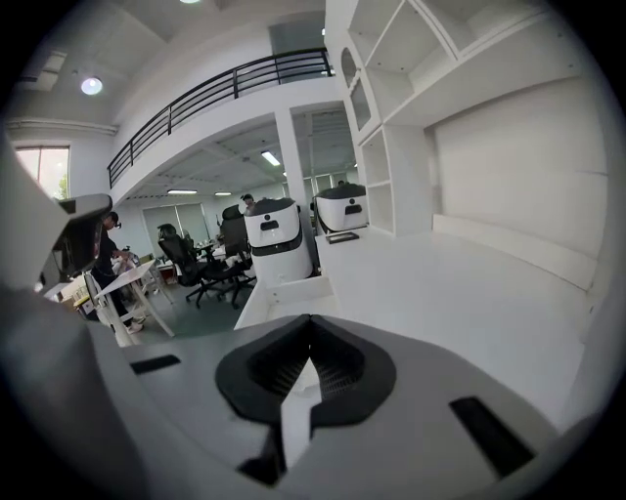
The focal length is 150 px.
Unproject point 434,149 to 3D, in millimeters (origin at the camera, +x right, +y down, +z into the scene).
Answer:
(615, -477, 535)

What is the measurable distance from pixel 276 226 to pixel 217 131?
6.291 ft

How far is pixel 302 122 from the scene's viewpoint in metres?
2.215

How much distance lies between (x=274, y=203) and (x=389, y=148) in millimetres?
1029

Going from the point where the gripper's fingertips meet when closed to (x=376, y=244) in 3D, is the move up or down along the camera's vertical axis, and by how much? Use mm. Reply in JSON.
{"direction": "up", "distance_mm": 53}

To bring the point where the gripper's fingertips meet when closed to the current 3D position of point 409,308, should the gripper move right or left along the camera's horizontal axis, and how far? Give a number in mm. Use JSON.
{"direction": "right", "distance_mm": 194}

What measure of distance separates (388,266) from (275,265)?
3.717 feet

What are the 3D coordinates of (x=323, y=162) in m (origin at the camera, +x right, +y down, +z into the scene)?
(0.314, -2.375, 3.932)

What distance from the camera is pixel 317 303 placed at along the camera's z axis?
19.73 inches

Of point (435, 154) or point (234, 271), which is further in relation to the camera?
point (234, 271)

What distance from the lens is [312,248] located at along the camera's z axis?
1.902 metres

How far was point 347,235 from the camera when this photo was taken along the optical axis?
0.749 m

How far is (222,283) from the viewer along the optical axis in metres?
2.100

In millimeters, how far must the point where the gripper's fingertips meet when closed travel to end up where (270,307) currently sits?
476

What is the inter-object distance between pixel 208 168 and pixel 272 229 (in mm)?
3571

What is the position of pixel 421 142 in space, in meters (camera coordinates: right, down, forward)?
(0.496, -0.469, 0.500)

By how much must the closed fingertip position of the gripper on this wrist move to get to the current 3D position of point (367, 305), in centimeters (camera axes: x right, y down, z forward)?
(11.9, 7.2, 17.3)

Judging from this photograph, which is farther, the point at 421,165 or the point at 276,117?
the point at 276,117

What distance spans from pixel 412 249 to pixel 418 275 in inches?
7.22

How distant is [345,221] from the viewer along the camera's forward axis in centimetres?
130.5

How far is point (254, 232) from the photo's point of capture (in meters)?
1.319

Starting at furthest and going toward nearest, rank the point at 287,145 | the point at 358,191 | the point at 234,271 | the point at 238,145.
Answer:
the point at 238,145 → the point at 287,145 → the point at 234,271 → the point at 358,191

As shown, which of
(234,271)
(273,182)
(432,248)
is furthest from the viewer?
(273,182)

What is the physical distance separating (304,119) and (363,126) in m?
2.221

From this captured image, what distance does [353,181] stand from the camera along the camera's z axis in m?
4.275

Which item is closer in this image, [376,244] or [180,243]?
[376,244]

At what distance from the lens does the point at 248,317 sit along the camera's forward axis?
0.347 meters
